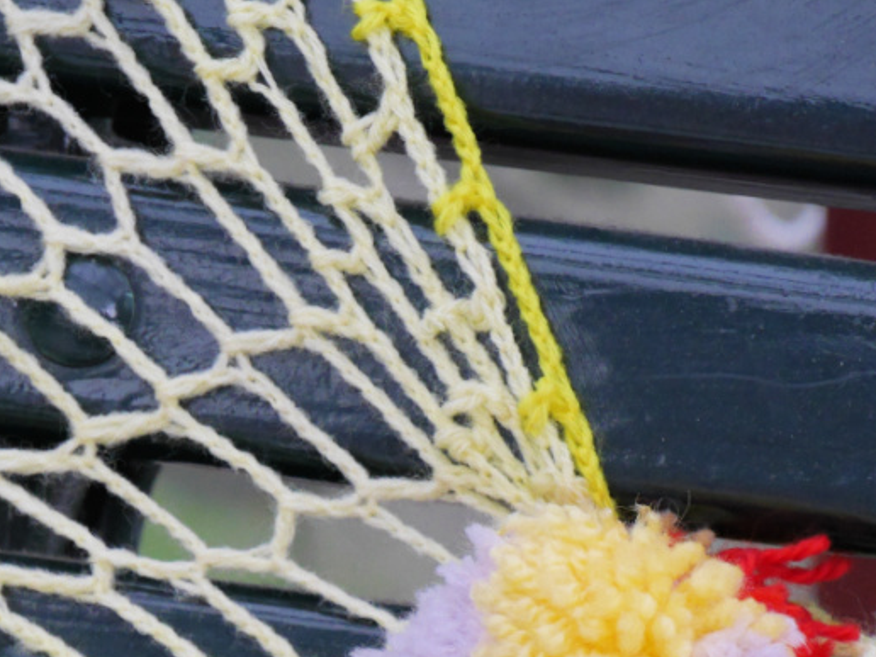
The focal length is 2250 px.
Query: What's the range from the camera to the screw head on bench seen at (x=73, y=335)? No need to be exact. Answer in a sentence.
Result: Its depth is about 434 mm.
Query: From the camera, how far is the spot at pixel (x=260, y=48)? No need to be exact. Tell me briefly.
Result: Depth: 429 mm.
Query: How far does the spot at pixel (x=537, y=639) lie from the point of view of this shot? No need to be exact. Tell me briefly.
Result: Depth: 390 mm.
